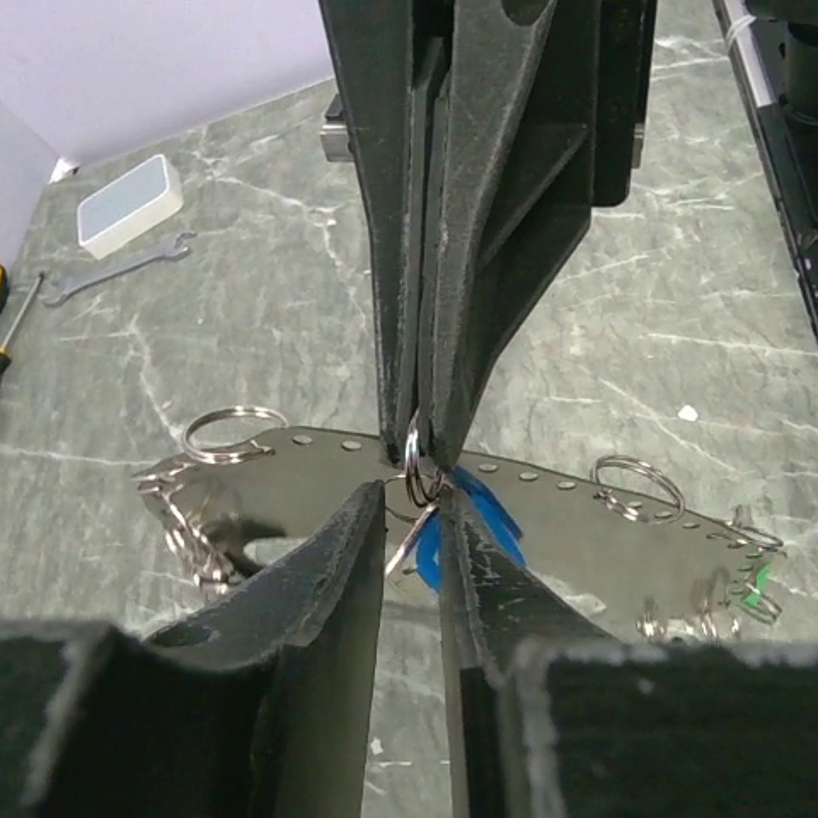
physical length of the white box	113 mm
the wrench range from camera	704 mm
